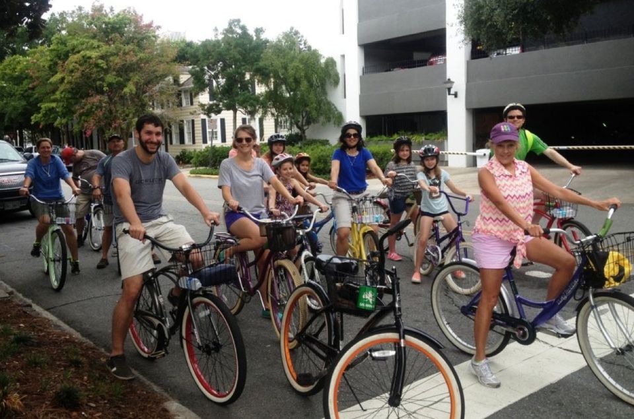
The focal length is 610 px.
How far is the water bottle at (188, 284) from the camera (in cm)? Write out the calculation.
Edges: (178, 282), (201, 284)
True span ≈ 16.8 cm
Apparent span = sqrt((201 - 178)^2 + (284 - 282)^2) = 23 px
Depth = focal length * true span / apparent span = 610 * 16.8 / 23 = 445.6 cm
